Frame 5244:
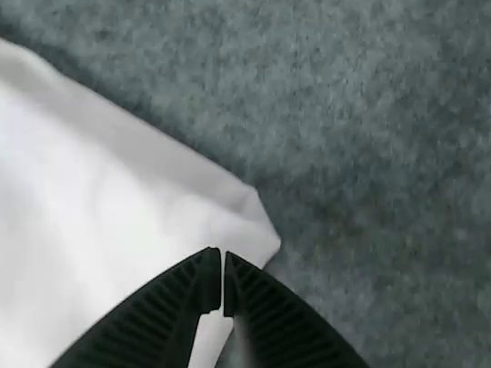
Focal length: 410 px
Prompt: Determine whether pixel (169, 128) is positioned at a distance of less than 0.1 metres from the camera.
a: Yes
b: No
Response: b

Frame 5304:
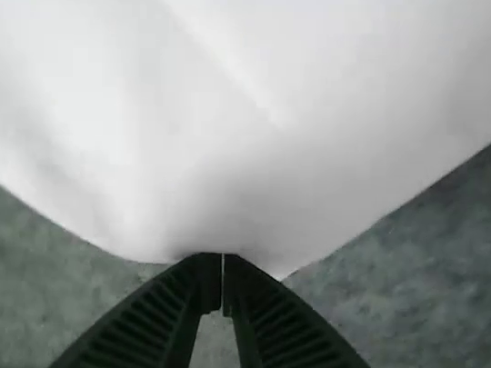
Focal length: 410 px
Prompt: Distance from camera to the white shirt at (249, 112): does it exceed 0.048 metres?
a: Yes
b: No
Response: a

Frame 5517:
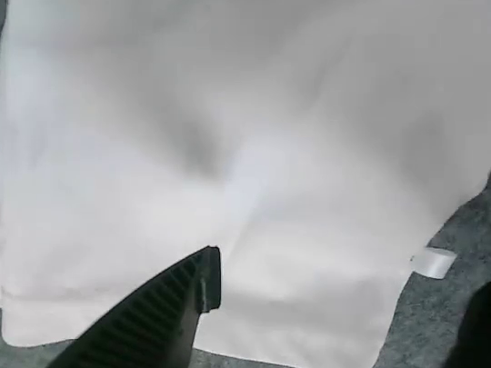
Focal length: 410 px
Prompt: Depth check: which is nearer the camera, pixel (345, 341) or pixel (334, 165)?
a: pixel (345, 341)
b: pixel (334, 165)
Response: b

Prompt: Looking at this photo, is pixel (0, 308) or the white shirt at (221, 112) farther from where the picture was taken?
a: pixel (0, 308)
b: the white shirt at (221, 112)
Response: a

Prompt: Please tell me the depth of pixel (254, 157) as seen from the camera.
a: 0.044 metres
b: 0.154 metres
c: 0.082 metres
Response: b

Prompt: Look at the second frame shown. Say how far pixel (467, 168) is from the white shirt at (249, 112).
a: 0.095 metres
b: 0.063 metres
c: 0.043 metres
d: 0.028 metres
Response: b

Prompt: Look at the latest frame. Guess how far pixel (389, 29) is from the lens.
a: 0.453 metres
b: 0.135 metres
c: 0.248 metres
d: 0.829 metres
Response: b

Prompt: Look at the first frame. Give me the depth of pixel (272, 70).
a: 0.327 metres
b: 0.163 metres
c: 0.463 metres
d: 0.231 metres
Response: b

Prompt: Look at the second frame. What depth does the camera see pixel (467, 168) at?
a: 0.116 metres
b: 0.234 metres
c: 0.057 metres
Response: a

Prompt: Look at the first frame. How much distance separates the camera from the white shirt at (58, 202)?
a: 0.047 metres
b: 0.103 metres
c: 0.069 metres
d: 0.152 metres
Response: d

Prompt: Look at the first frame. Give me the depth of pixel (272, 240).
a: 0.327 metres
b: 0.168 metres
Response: b

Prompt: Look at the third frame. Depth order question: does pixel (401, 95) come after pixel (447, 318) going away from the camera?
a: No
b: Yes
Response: a

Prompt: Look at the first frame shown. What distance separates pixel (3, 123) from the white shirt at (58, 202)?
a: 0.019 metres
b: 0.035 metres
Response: b

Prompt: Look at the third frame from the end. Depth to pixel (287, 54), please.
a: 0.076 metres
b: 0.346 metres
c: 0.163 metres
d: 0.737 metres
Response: c

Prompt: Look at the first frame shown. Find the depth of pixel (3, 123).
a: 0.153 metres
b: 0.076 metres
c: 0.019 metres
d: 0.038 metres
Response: a

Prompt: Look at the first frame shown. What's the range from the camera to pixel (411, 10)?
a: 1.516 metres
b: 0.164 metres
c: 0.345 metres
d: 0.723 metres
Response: b

